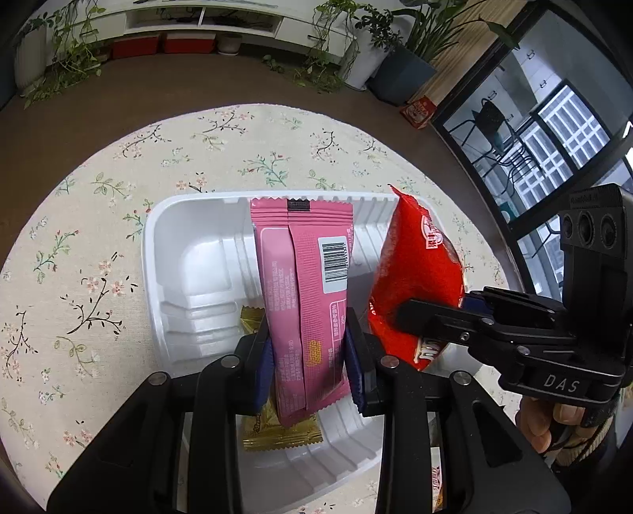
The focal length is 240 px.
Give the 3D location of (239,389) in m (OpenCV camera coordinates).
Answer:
(-0.023, 0.044, 0.069)

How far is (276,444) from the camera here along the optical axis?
0.360 feet

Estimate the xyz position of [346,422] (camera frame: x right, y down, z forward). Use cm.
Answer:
(2.8, 12.6, 14.9)

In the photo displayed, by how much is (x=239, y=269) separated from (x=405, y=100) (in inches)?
86.18

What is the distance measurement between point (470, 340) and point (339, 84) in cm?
183.3

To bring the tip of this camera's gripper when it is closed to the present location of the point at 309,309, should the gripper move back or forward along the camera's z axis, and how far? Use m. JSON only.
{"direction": "back", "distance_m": 0.033}

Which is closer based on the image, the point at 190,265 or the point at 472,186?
the point at 190,265

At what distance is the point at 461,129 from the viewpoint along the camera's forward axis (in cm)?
187.8

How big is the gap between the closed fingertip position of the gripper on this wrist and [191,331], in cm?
7.7

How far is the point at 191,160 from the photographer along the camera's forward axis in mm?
198

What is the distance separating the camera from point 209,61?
107.2 centimetres

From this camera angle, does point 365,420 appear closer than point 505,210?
Yes

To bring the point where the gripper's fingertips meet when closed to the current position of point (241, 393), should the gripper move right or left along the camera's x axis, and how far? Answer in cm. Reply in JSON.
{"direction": "left", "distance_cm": 2.1}

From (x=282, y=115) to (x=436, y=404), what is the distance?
0.316 m

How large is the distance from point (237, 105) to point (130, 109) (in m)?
0.967

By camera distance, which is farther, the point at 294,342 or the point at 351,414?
the point at 351,414

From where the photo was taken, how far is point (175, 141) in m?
0.199

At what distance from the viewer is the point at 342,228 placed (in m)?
0.101

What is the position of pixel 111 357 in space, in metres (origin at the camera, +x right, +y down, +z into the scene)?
(-0.129, 0.068, 0.110)

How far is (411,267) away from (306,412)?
0.097m

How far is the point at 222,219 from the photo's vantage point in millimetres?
166

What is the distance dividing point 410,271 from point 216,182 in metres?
0.172

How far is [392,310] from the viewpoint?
0.427 ft

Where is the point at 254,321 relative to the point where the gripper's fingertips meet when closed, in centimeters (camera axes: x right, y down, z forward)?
(-3.3, 0.7, 1.4)

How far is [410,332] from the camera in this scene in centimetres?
12.6

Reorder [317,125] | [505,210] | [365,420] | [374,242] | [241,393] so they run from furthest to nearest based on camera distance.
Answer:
[505,210]
[317,125]
[374,242]
[365,420]
[241,393]

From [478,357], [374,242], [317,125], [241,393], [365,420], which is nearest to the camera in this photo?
[241,393]
